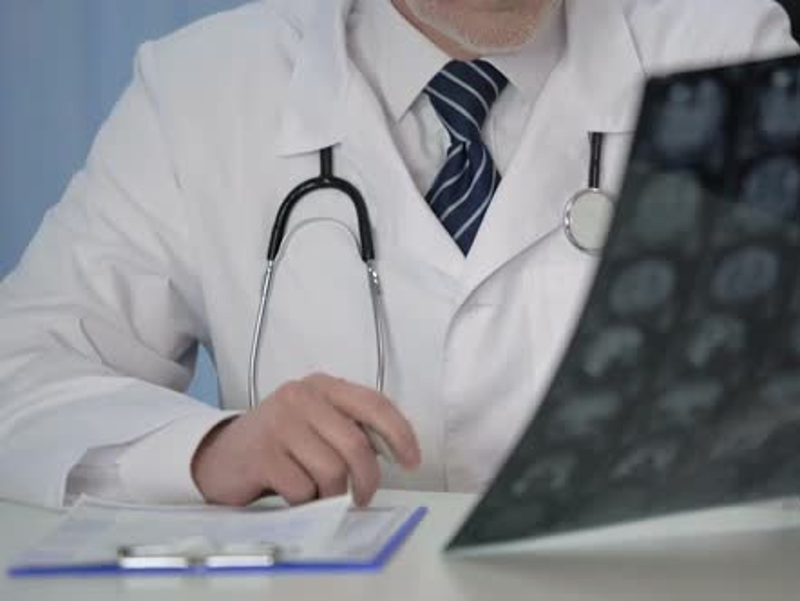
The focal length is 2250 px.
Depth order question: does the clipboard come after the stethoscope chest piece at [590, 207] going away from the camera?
no
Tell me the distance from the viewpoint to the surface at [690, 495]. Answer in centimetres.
124
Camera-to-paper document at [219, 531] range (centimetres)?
130
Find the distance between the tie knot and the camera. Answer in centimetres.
173
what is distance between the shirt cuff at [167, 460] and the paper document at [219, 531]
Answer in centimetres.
16
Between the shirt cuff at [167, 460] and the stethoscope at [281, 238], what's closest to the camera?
shirt cuff
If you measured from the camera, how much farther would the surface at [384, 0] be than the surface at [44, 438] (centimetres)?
30
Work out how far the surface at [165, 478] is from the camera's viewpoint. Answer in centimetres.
145
